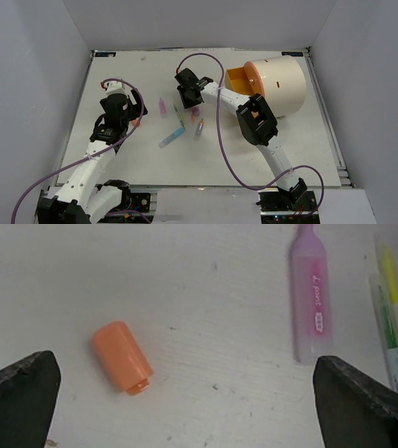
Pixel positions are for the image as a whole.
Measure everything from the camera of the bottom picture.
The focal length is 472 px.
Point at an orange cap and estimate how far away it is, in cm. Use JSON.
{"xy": [122, 359], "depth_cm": 28.2}
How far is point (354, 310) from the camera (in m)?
0.332
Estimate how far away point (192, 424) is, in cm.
29.7
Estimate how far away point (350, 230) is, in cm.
34.4
